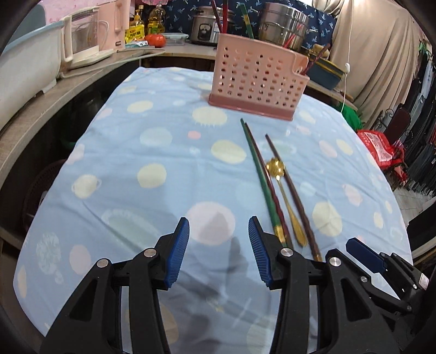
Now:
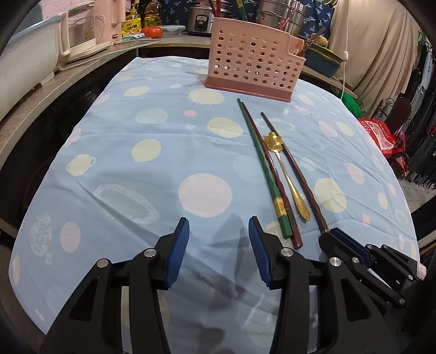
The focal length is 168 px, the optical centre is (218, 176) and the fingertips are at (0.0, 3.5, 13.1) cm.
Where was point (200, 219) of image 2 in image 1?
[204, 246]
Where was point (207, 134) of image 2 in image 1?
[211, 159]
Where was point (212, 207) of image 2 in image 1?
[216, 236]
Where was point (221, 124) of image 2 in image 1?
[225, 147]
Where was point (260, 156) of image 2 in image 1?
[262, 182]
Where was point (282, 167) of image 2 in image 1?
[283, 194]
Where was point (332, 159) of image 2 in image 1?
[331, 181]
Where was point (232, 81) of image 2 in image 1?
[235, 99]
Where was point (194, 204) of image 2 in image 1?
[199, 232]
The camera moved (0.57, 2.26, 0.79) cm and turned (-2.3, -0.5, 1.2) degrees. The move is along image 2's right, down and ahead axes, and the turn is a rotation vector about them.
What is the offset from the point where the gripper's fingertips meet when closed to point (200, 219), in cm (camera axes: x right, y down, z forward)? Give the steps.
Match in image 1: (204, 246)
Lens distortion: too large to triangulate
Depth ≈ 13.7 cm
Right of the camera = (x − centre x) × depth / focal length = (200 − 218) × 13.7 / 168 = -1.5 cm
Down from the camera = (y − centre y) × depth / focal length = (219 − 176) × 13.7 / 168 = 3.5 cm
From the fingertips = (right, down, depth) − fingertips = (-1.5, 3.5, 13.7) − (0.0, 3.5, 13.1) = (-1.5, 0.0, 0.6) cm
Between the fingers? maybe
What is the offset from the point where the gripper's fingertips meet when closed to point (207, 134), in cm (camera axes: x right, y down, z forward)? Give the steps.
Match in image 1: (211, 159)
Lens distortion: too large to triangulate
Depth ≈ 20.4 cm
Right of the camera ≈ -1.3 cm
Down from the camera ≈ -5.3 cm
From the fingertips = (right, down, depth) − fingertips = (-1.3, -5.3, 20.4) − (0.0, 3.5, 13.1) = (-1.3, -8.8, 7.3) cm
Between the fingers? no
